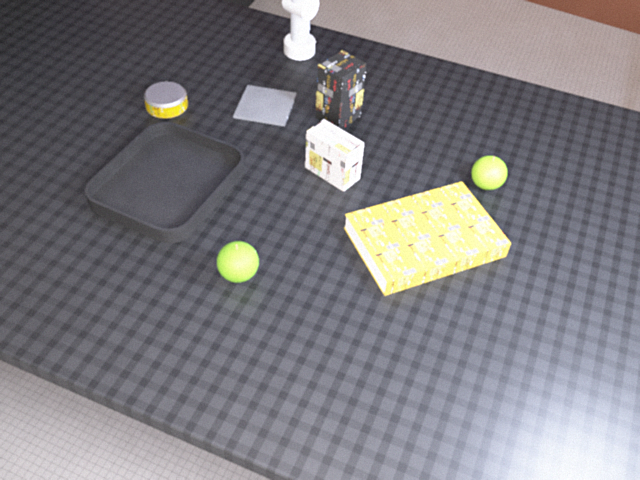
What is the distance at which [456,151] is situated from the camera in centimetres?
136.0

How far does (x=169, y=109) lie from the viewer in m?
1.370

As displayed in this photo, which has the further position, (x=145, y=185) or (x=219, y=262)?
(x=145, y=185)

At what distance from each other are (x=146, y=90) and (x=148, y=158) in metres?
0.176

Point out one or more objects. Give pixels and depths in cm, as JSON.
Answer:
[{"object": "can", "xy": [165, 100], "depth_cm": 137.2}, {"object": "tray", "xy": [166, 181], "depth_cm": 126.3}]

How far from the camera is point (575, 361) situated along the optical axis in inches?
41.09

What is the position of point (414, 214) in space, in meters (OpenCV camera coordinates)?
(0.165, -0.044, 1.190)

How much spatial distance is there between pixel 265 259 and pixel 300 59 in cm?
58.9

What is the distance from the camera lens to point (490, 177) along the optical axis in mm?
1248

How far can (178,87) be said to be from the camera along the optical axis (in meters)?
1.403

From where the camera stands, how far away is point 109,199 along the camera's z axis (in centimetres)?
122.6

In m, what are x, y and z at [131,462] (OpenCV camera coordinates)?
(-0.507, 0.599, 1.838)

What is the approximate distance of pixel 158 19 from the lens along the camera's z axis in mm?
1636

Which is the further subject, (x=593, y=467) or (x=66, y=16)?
(x=66, y=16)

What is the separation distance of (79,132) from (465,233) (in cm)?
77.3

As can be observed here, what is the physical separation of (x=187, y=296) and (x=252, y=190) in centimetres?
26.2

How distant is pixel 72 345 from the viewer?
3.362ft

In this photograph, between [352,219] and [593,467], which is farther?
[352,219]
